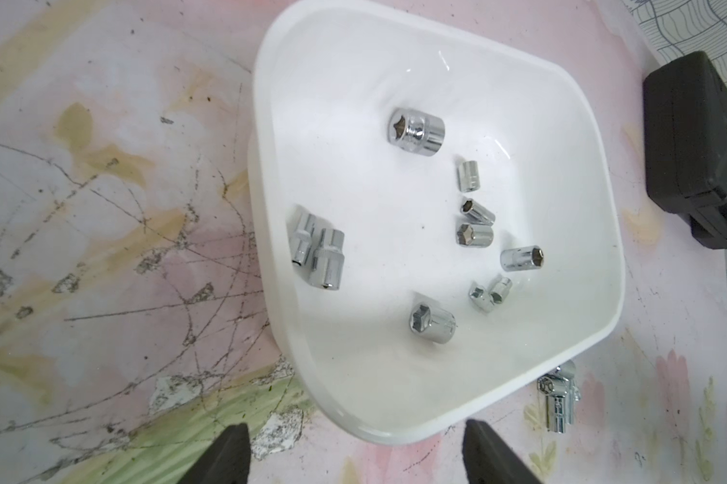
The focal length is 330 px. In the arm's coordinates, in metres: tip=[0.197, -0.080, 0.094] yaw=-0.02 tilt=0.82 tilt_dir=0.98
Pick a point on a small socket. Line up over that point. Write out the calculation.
Small socket: pixel (480, 215)
Where the gripper would land: (339, 432)
Error right in the image ~ 0.141 m
Error up in the image ~ 0.106 m
Image right, in the arm's axes = (cos(yaw), sin(yaw)) = (cos(-0.02), sin(-0.02)) = (1.000, -0.020)
Image up, in the arm's axes = (-sin(yaw), cos(yaw)) = (0.020, 1.000)
Move = error right * image right + error up * image up = 0.141 * (1.000, -0.020) + 0.106 * (0.020, 1.000) = (0.143, 0.103) m
Target = tip + move = (0.197, -0.080) + (0.143, 0.103) = (0.340, 0.023) m
Length of the move = sqrt(0.143**2 + 0.103**2) = 0.176 m
Lined up before the move (within 0.02 m)? 0.176 >= 0.02, so no
